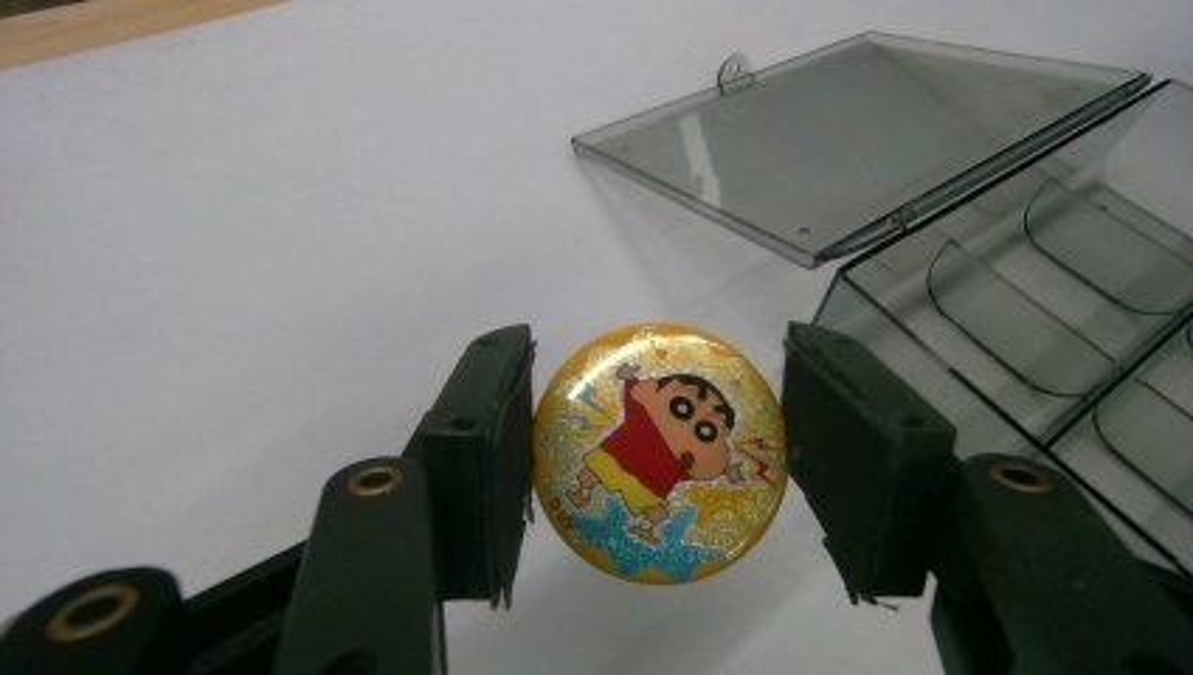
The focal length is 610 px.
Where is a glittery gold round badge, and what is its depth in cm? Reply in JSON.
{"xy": [659, 471], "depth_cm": 9.1}
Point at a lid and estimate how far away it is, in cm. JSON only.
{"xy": [831, 147], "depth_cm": 25.8}
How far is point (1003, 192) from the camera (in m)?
0.246
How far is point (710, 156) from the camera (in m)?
0.250
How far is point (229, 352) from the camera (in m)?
0.183
